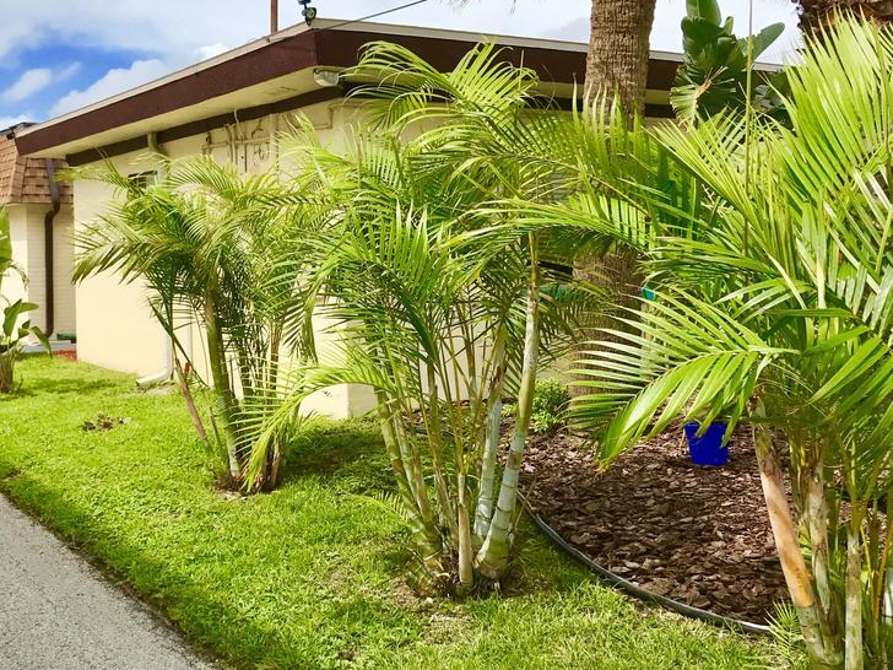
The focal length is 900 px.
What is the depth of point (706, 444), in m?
5.55
